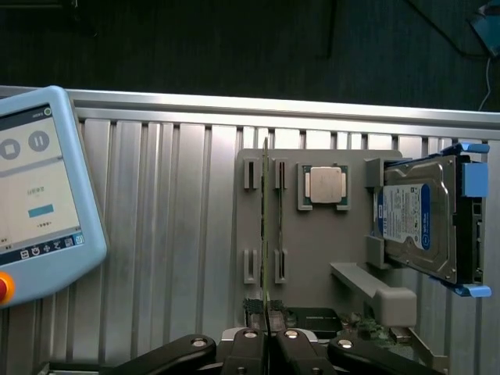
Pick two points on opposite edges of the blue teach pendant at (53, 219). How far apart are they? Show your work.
Actual size ~ 23.2 cm
Endpoints: (53, 86), (53, 293)
Size in the image = 293 - 86 = 207 px
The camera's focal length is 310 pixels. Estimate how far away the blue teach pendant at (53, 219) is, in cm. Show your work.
Distance = focal length * actual size / size in the image = 310 * 23.2 / 207 = 34.7 cm
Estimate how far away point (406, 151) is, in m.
0.392
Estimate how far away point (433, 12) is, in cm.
128.8
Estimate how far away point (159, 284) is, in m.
0.382
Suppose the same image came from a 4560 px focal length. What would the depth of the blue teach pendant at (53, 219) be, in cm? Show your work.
Distance = focal length * actual size / size in the image = 4560 * 23.2 / 207 = 511.1 cm
